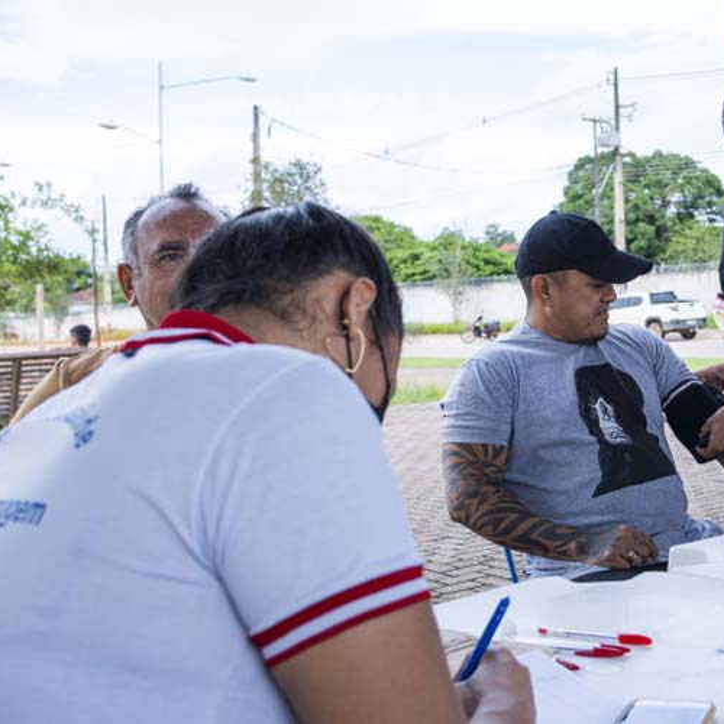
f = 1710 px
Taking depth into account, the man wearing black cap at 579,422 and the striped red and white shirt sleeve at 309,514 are 1.5 m apart.
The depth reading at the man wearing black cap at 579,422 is 3.0 m.
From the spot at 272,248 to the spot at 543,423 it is 1.3 m.
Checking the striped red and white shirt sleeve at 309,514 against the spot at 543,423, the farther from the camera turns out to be the spot at 543,423.
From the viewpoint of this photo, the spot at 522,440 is 2.9 m away.
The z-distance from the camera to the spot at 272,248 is 1.7 m.
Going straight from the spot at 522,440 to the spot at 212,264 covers 1.3 m.
